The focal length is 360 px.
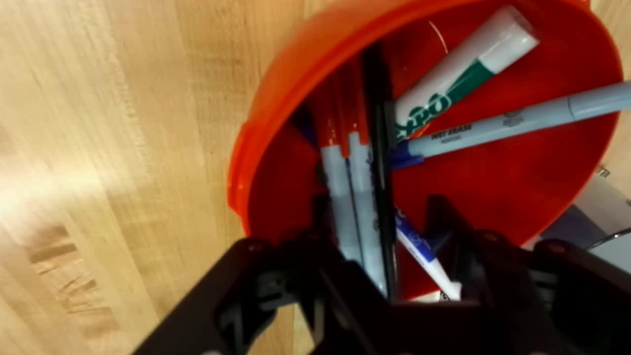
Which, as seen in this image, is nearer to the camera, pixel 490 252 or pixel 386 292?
pixel 490 252

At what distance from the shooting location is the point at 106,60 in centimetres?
15.6

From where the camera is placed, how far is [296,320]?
1.058 ft

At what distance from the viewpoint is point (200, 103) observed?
17.6 cm

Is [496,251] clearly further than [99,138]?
No

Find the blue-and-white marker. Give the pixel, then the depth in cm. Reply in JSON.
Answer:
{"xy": [426, 253], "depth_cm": 16.4}

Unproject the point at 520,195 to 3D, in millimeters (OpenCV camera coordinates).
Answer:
(98, 8, 173)

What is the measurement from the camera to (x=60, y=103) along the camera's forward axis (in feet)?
0.534

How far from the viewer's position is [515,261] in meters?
0.105

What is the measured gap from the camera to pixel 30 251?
0.208m

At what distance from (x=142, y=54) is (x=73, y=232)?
117 mm

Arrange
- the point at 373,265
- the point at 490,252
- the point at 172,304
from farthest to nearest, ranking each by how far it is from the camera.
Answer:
the point at 172,304 → the point at 373,265 → the point at 490,252

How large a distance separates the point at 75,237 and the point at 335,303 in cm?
18.9

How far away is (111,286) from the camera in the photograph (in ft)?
0.787

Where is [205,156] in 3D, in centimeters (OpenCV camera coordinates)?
(-6.0, -1.2, 19.5)

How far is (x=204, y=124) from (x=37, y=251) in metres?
0.127

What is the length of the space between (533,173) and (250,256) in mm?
135

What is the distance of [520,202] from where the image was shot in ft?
0.569
